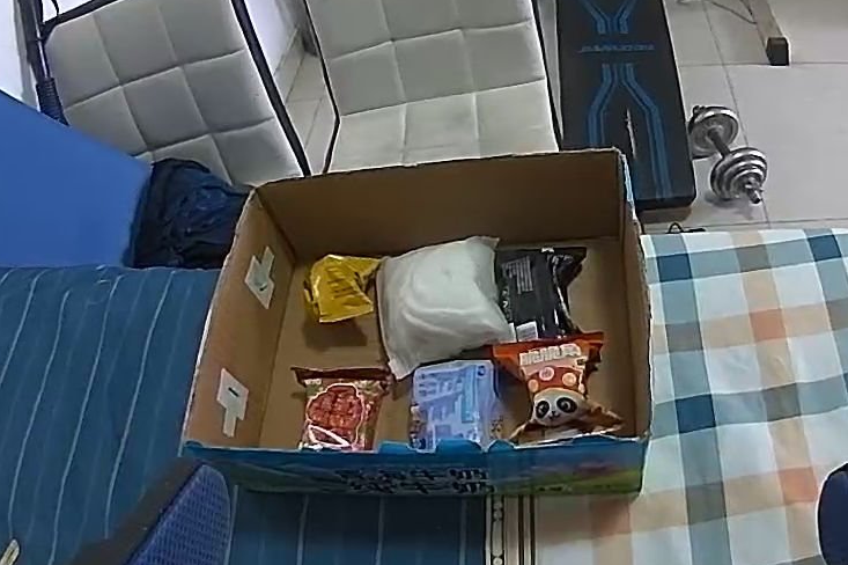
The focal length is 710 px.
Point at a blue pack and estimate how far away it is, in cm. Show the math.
Pixel: (455, 403)
Endpoints: (412, 405), (502, 405)
Span in the image = 502 - 412 = 90 px
Physical span ≈ 7.0 cm
Distance from the camera = focal length * physical span / span in the image = 710 * 7.0 / 90 = 55.2 cm
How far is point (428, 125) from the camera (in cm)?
123.8
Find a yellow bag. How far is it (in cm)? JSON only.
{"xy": [343, 287], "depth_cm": 59.3}
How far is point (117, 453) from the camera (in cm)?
56.8
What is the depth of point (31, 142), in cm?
87.2
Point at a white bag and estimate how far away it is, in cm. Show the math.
Pixel: (441, 301)
Endpoints: (378, 322), (498, 294)
Span in the image = sqrt((498 - 378)^2 + (322 - 294)^2) = 123 px
Physical span ≈ 10.2 cm
Distance from the camera = focal length * physical span / span in the image = 710 * 10.2 / 123 = 58.9 cm
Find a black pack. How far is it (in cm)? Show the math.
Pixel: (542, 278)
Endpoints: (498, 293), (568, 293)
Span in the image = 568 - 498 = 70 px
Physical span ≈ 5.8 cm
Distance from the camera = focal length * physical span / span in the image = 710 * 5.8 / 70 = 58.8 cm
